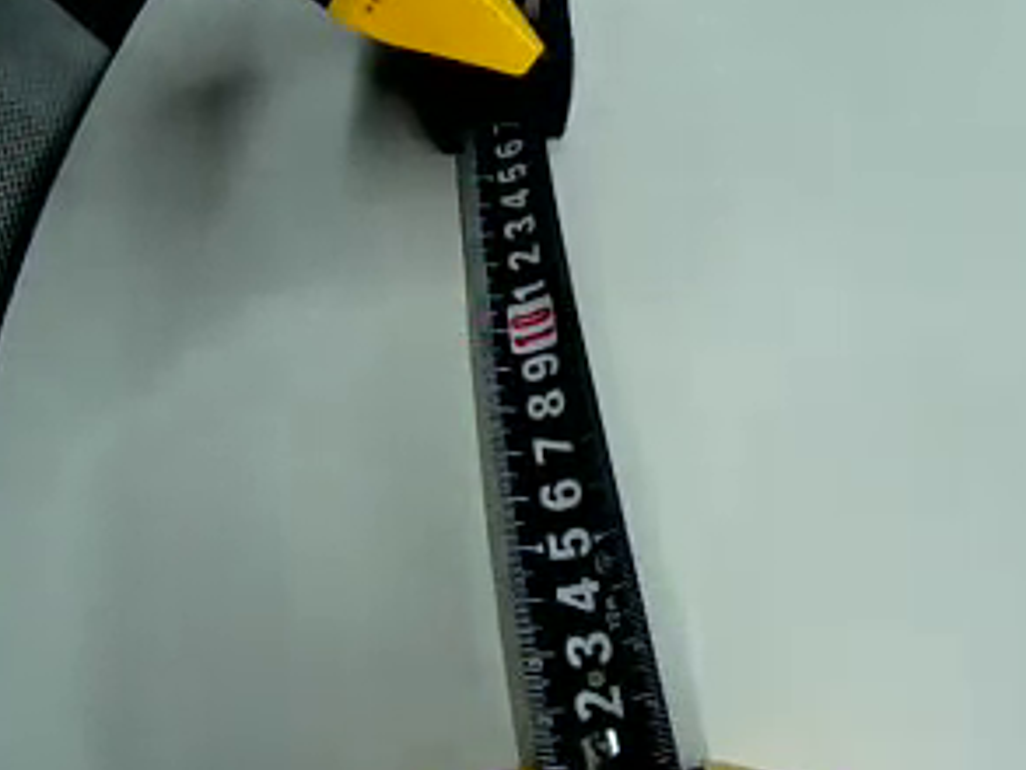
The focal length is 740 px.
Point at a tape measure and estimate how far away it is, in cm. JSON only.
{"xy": [583, 656], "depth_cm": 12.3}
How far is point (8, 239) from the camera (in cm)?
21.2
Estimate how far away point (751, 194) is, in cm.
19.0
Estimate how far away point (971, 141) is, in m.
0.201
